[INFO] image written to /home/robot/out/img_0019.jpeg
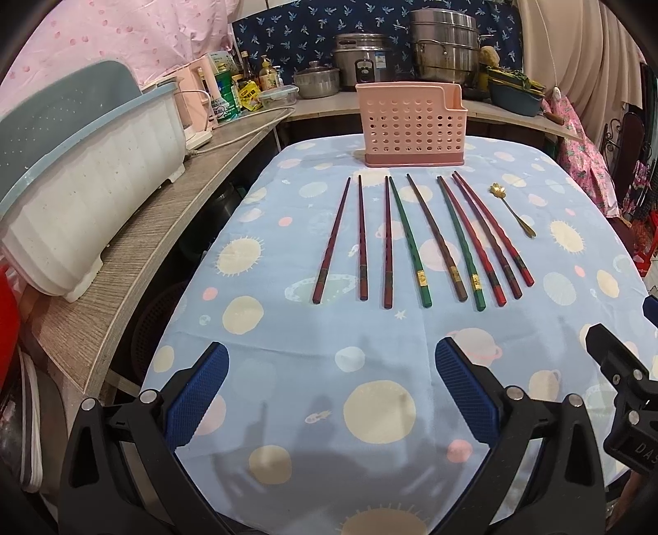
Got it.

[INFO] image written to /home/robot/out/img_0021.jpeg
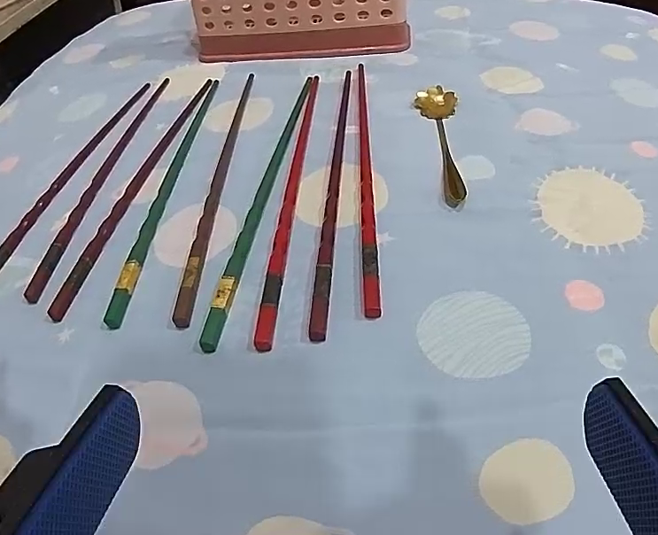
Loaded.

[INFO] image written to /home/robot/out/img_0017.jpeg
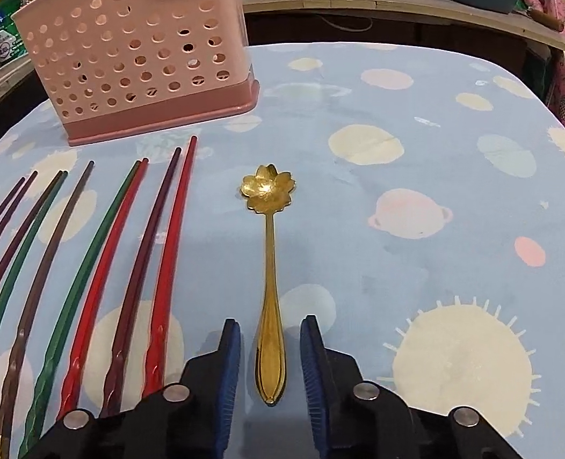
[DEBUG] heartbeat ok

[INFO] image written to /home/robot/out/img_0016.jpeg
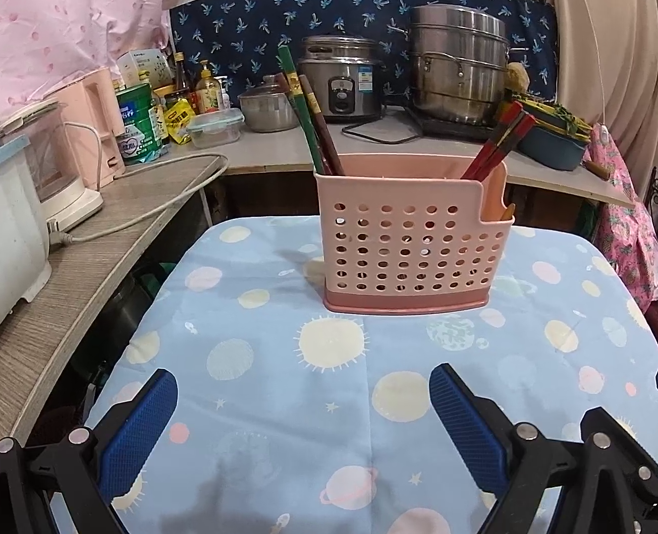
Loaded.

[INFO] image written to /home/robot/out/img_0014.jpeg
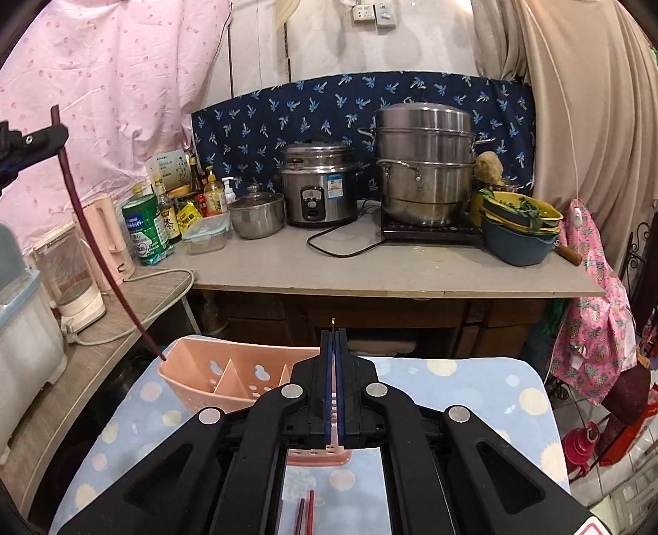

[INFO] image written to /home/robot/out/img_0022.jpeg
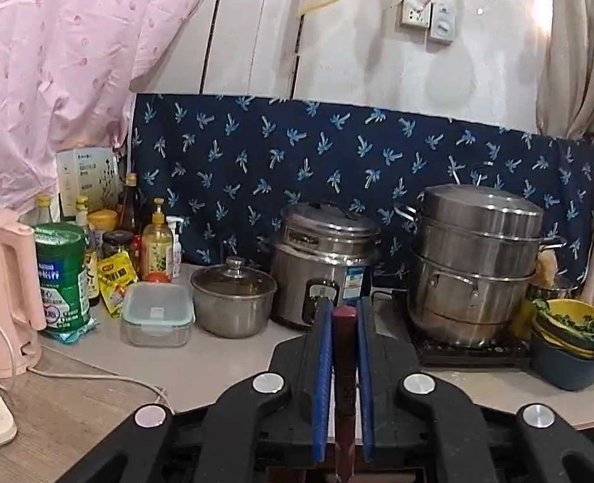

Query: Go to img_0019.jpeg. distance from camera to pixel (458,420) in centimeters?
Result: 14.7 cm
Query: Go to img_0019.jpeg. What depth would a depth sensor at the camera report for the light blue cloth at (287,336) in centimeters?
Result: 22.3 cm
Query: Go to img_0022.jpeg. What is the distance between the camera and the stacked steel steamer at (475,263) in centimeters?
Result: 68.9 cm
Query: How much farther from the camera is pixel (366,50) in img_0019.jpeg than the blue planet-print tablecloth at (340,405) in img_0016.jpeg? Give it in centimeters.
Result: 45.4 cm
